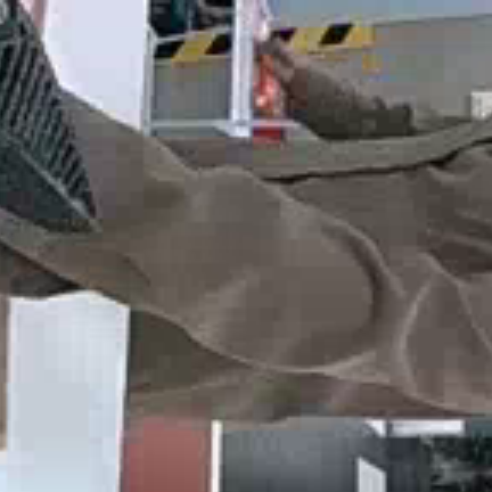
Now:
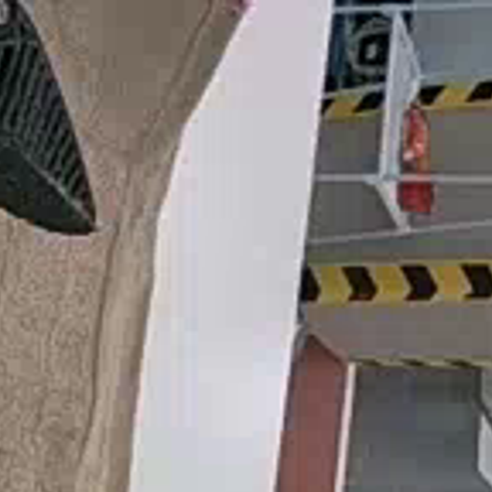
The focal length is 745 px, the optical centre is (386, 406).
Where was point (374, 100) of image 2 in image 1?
[224, 43]
